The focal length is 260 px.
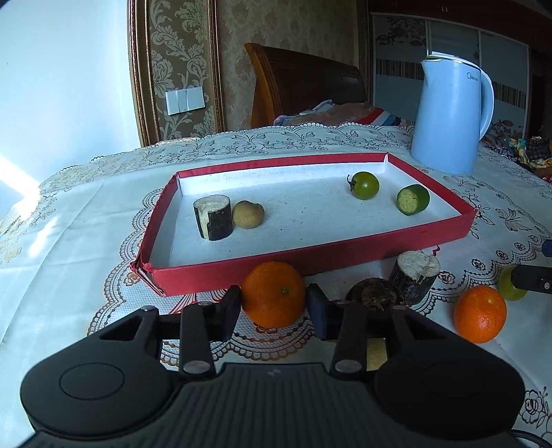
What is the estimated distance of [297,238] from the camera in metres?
0.24

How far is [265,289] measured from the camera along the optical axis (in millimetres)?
132

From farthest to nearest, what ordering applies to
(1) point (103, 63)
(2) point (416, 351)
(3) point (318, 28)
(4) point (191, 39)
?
(3) point (318, 28) > (4) point (191, 39) > (1) point (103, 63) > (2) point (416, 351)

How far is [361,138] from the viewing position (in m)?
0.59

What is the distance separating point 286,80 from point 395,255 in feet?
4.27

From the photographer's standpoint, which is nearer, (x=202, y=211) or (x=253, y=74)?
(x=202, y=211)

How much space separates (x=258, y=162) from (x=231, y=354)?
249 millimetres

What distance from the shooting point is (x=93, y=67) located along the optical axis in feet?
1.75

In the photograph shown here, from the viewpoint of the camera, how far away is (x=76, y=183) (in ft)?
1.34

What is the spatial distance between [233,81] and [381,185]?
3.362 ft

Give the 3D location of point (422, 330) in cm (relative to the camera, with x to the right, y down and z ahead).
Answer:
(5.2, 3.6, 7.5)

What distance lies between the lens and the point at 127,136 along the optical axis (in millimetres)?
725

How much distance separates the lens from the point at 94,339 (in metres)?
0.06

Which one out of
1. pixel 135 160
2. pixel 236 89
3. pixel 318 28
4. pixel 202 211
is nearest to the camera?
pixel 202 211

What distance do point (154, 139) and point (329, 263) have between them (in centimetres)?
82.0

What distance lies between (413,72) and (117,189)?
381.0cm

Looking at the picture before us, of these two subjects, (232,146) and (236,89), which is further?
(236,89)

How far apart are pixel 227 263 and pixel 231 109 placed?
112.8 cm

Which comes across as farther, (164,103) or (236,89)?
(236,89)

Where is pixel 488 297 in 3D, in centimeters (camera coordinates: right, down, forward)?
(14.4, 4.6, 12.5)

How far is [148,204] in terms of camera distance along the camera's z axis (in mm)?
309

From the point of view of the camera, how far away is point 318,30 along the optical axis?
152.7 centimetres

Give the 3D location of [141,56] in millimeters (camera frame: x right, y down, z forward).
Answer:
(-433, -561, 614)
